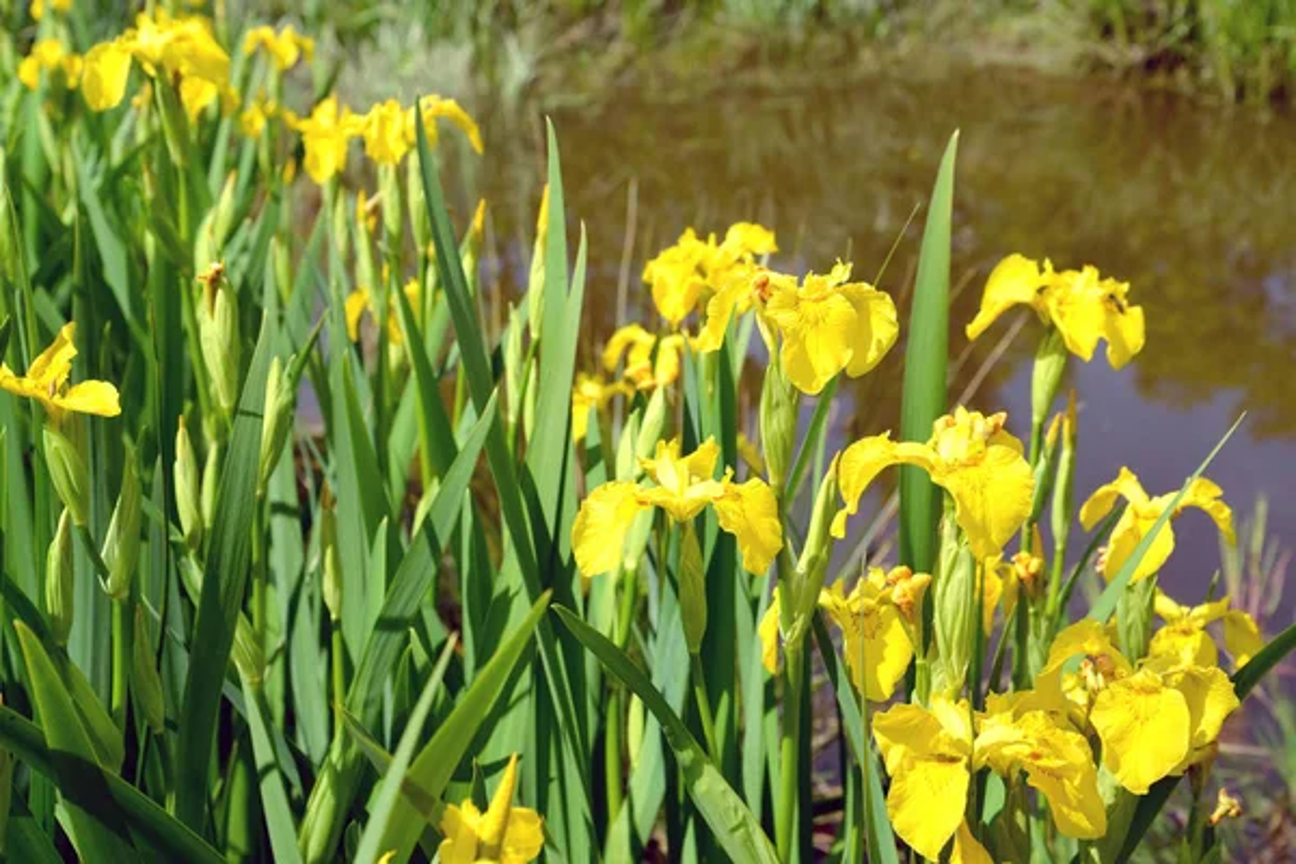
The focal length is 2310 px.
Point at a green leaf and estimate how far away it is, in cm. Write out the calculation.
Pixel: (219, 597)
Endpoints: (184, 821), (266, 320)
Span in the image = sqrt((266 - 184)^2 + (821 - 320)^2) = 508 px
Actual span: about 25.4 cm
Distance = focal length * actual span / span in the image = 2310 * 25.4 / 508 = 115.5 cm
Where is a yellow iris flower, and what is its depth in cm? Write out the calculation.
Pixel: (1141, 705)
Endpoints: (1050, 655), (1212, 746)
Span in the image = sqrt((1212 - 1050)^2 + (746 - 655)^2) = 186 px
Actual span: about 8.5 cm
Distance = focal length * actual span / span in the image = 2310 * 8.5 / 186 = 105.6 cm
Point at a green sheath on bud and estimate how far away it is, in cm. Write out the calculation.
Pixel: (953, 610)
Endpoints: (951, 513), (951, 696)
Span in the image = 696 - 513 = 183 px
Actual span: about 8.5 cm
Distance = focal length * actual span / span in the image = 2310 * 8.5 / 183 = 107.3 cm
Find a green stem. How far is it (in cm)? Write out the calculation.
Pixel: (119, 662)
Endpoints: (119, 731), (122, 601)
Span in the image = sqrt((122 - 119)^2 + (731 - 601)^2) = 130 px
Actual span: about 6.5 cm
Distance = focal length * actual span / span in the image = 2310 * 6.5 / 130 = 115.5 cm
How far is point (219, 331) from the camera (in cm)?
130.0
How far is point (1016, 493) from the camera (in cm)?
104.9
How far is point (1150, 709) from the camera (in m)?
1.052
